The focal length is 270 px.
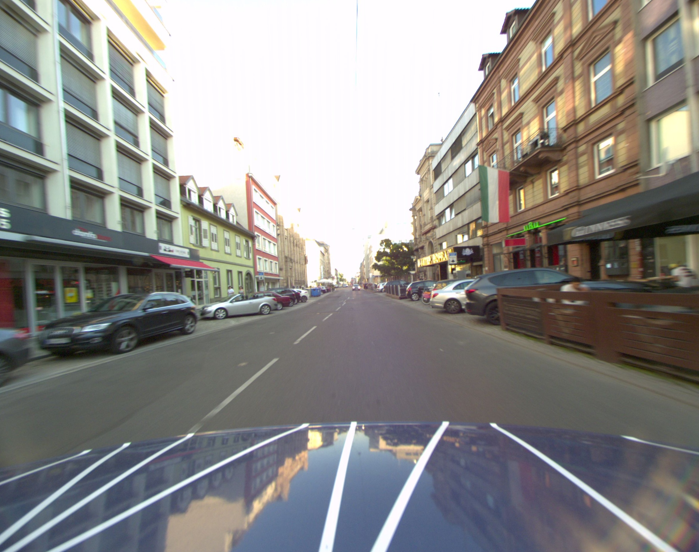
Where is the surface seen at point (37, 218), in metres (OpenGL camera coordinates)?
(-10.75, 1.97, -9.64)

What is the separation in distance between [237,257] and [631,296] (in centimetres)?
2936

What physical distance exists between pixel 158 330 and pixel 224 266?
59.7ft

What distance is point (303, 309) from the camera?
20.3 metres

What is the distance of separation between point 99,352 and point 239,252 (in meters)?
23.7

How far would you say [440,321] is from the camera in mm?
10958

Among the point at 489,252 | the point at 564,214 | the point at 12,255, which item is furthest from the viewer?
the point at 489,252

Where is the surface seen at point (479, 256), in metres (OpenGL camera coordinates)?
(10.87, 1.59, -22.57)

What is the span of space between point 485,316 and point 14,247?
51.7 ft

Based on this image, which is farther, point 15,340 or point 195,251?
point 195,251

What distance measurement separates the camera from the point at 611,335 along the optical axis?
13.8 ft

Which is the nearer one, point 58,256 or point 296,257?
point 58,256

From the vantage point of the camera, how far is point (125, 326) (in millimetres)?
7575

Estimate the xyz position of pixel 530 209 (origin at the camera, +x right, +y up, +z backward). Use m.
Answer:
(11.14, 4.05, -16.69)

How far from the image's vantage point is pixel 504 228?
19.4 meters

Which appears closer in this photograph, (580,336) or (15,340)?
(580,336)

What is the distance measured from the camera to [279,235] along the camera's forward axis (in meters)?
49.1

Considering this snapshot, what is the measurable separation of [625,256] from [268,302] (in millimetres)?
17246

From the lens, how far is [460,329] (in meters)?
9.14

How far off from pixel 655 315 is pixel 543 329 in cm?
224

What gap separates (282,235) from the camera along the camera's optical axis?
1944 inches

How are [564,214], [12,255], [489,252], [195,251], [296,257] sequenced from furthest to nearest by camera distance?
[296,257] > [489,252] > [195,251] > [564,214] > [12,255]

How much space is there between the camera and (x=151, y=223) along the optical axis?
1679 cm
